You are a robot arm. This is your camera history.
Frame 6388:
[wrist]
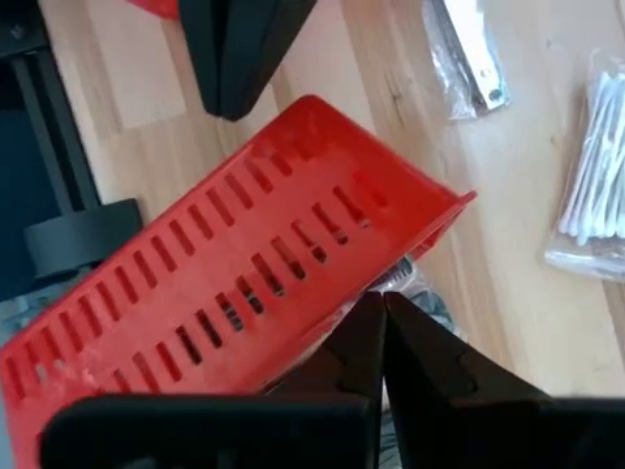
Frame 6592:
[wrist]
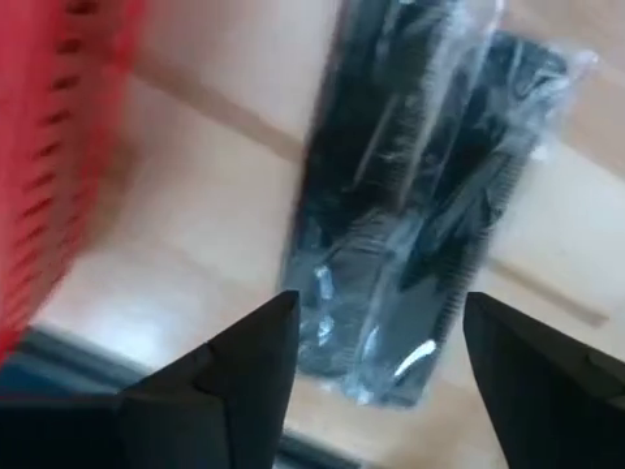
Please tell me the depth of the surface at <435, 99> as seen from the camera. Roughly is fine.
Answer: 11 cm
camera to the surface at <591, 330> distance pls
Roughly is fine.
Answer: 14 cm
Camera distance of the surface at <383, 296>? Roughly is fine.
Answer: 14 cm
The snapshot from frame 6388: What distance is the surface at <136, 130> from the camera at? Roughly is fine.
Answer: 22 cm
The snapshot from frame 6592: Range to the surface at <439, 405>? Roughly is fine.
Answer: 16 cm
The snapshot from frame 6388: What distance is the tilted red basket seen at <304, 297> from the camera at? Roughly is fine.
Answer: 11 cm
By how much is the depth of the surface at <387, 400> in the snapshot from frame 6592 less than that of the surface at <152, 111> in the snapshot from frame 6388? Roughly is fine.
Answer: 6 cm
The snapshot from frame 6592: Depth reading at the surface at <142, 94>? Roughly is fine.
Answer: 12 cm
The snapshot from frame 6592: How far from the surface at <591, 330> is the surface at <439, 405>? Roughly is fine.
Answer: 6 cm
